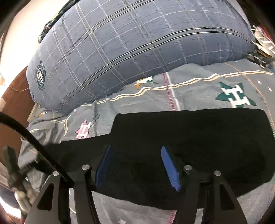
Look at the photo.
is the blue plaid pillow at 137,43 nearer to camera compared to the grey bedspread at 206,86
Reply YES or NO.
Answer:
NO
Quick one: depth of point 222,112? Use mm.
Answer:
140 mm
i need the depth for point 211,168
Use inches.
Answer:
4.1 in
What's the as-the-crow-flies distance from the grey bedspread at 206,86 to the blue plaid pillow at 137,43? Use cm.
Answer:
23.1 cm
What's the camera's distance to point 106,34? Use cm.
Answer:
25.3 cm
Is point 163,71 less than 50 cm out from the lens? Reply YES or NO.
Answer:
YES
